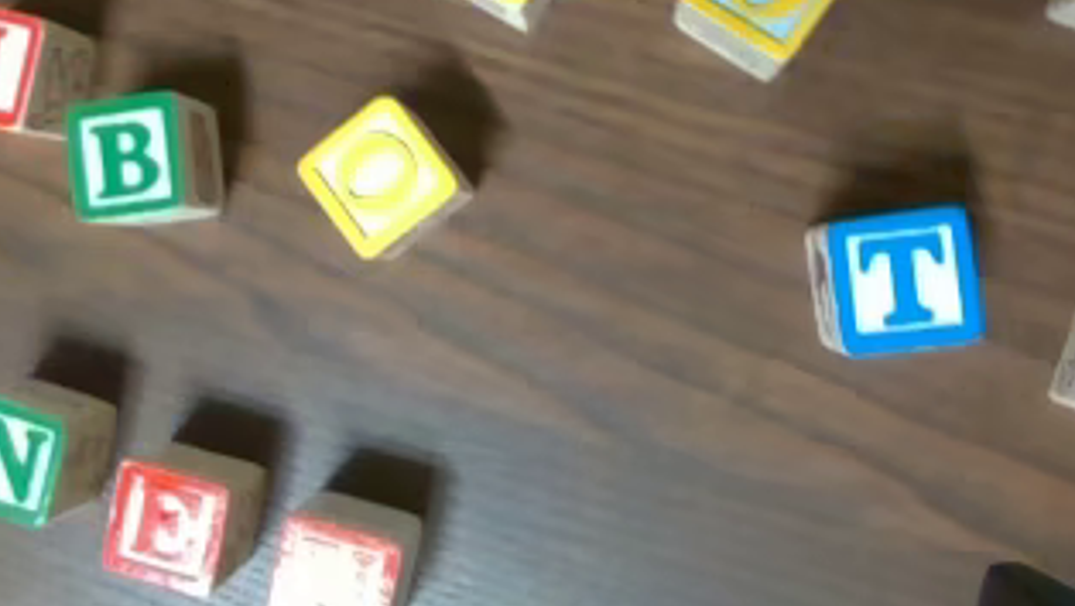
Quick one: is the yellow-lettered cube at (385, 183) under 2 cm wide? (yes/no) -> no
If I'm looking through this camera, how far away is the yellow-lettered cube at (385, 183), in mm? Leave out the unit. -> 268
